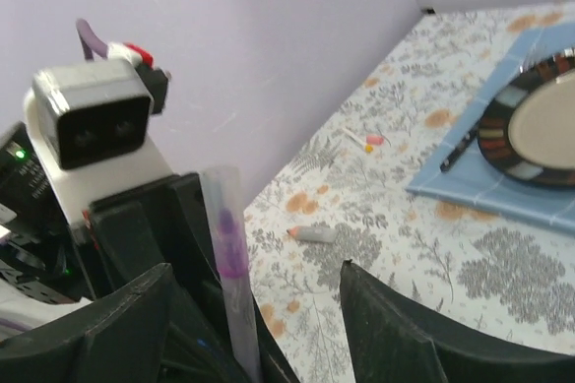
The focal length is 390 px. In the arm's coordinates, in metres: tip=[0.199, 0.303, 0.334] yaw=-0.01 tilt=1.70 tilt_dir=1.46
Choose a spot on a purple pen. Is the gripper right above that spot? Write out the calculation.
Purple pen: at (219, 181)
Going straight down, the gripper lands at: (256, 272)
Gap right in the picture ≈ 0.015 m (as if seen from straight overhead; perspective puts the point's pixel left of the landing spot)
Gap up in the picture ≈ 0.004 m
Picture right, in the arm's axes = (cos(yaw), sin(yaw)) = (cos(-0.01), sin(-0.01)) = (1.000, -0.010)
Picture up, in the arm's axes = (-sin(yaw), cos(yaw)) = (0.010, 1.000)
Move = gap right · picture right + gap up · picture up = 0.015 · (1.000, -0.010) + 0.004 · (0.010, 1.000) = (0.015, 0.004) m
Target = tip + move = (0.199, 0.303) + (0.015, 0.004) = (0.214, 0.307) m
Distance to move = √(0.015² + 0.004²) = 0.016 m
Lined up (within 0.02 m)? 0.016 < 0.02, so yes
